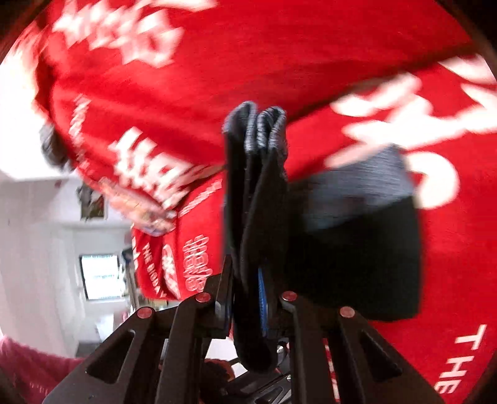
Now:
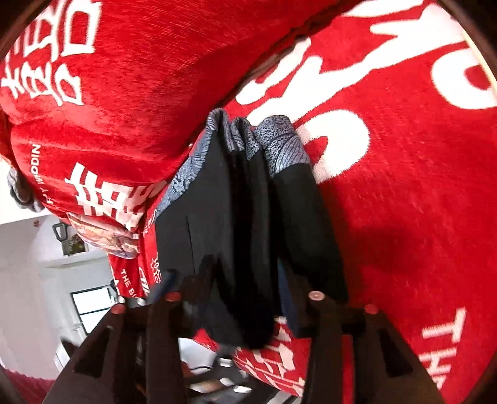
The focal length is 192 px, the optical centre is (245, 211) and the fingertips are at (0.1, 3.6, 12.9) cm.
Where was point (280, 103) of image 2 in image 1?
[387, 129]
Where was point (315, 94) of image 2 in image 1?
[419, 133]
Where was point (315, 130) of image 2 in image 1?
[417, 165]
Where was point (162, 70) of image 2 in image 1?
[285, 59]
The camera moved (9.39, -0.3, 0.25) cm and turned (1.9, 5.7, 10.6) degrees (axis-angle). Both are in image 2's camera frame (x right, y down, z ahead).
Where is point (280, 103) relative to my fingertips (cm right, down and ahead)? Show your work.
Match in image 1: (387, 129)
Lens distortion: too large to triangulate
Depth ~ 18.3 cm
Right of the camera ~ 3.9 cm
Down from the camera ~ -11.7 cm
From the fingertips = (right, down, depth) - fingertips = (3.9, -11.7, 18.3) - (0.1, 3.6, 12.9) = (3.8, -15.3, 5.4) cm
Between the fingers? no
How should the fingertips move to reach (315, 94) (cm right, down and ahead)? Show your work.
Match in image 1: (419, 133)
Lens distortion: too large to triangulate
Depth ~ 14.9 cm
Right of the camera ~ 6.7 cm
Down from the camera ~ -11.1 cm
From the fingertips = (right, down, depth) - fingertips = (6.7, -11.1, 14.9) - (0.1, 3.6, 12.9) = (6.6, -14.7, 2.0) cm
Between the fingers? no
